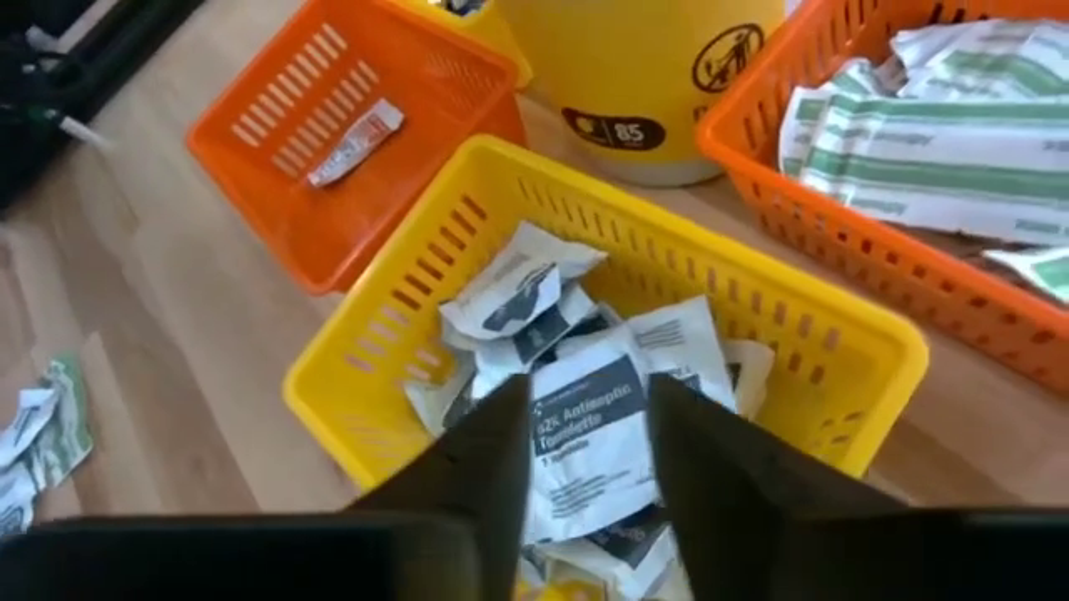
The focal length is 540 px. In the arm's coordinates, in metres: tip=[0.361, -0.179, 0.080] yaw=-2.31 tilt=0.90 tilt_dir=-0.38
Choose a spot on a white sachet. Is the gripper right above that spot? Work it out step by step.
White sachet: pixel (592, 461)
Spot straight below the gripper: (680, 464)
Offset right in the image ≈ -0.016 m
Offset up in the image ≈ -0.005 m
Image right, in the arm's axes = (cos(yaw), sin(yaw)) = (cos(-2.31), sin(-2.31)) = (-0.674, -0.739)
Image up, in the arm's axes = (-sin(yaw), cos(yaw)) = (0.739, -0.674)
Move = offset right × image right + offset up × image up = -0.016 × (-0.674, -0.739) + (-0.005) × (0.739, -0.674) = (0.007, 0.015) m
Goal = tip + move = (0.361, -0.179) + (0.007, 0.015) = (0.368, -0.164) m
Length of the move = √(0.007² + 0.015²) = 0.017 m
Lined up (within 0.02 m)? 0.017 < 0.02, so yes
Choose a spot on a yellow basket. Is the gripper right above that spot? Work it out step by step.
Yellow basket: pixel (852, 351)
Spot straight below the gripper: (680, 464)
Offset right in the image ≈ 0.054 m
Offset up in the image ≈ 0.018 m
Image right, in the arm's axes = (cos(yaw), sin(yaw)) = (cos(-2.31), sin(-2.31)) = (-0.674, -0.739)
Image up, in the arm's axes = (-sin(yaw), cos(yaw)) = (0.739, -0.674)
Move = offset right × image right + offset up × image up = 0.054 × (-0.674, -0.739) + 0.018 × (0.739, -0.674) = (-0.023, -0.052) m
Goal = tip + move = (0.361, -0.179) + (-0.023, -0.052) = (0.338, -0.231) m
Length of the move = √((-0.023)² + (-0.052)²) = 0.057 m
Lined up (within 0.02 m)? 0.057 ≥ 0.02, so no
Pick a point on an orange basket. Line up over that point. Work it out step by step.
Orange basket: pixel (358, 52)
Spot straight below the gripper: (680, 464)
Offset right in the image ≈ -0.143 m
Offset up in the image ≈ 0.222 m
Image right, in the arm's axes = (cos(yaw), sin(yaw)) = (cos(-2.31), sin(-2.31)) = (-0.674, -0.739)
Image up, in the arm's axes = (-sin(yaw), cos(yaw)) = (0.739, -0.674)
Move = offset right × image right + offset up × image up = -0.143 × (-0.674, -0.739) + 0.222 × (0.739, -0.674) = (0.260, -0.044) m
Goal = tip + move = (0.361, -0.179) + (0.260, -0.044) = (0.621, -0.223) m
Length of the move = √(0.260² + (-0.044)²) = 0.264 m
Lined up already (within 0.02 m)? 0.264 ≥ 0.02, so no
